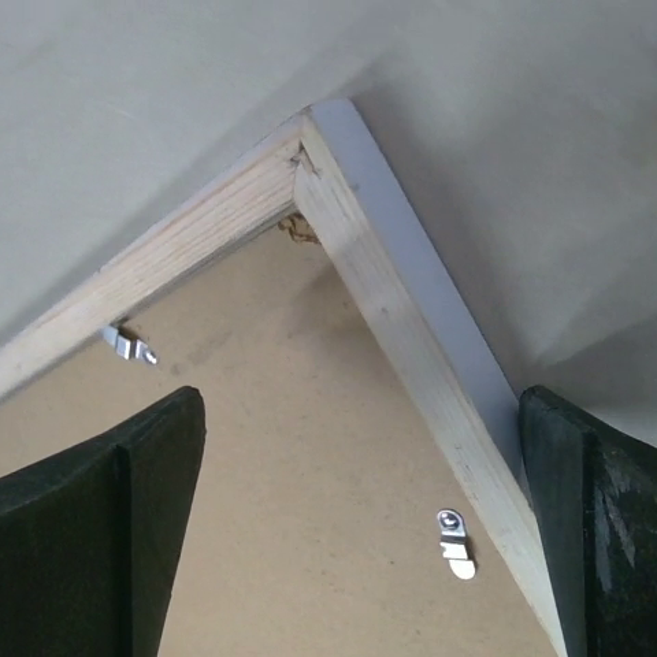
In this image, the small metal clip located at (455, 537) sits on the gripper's right.
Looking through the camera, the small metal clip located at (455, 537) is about 17.5 cm away.
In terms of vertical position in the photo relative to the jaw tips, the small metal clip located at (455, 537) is further down.
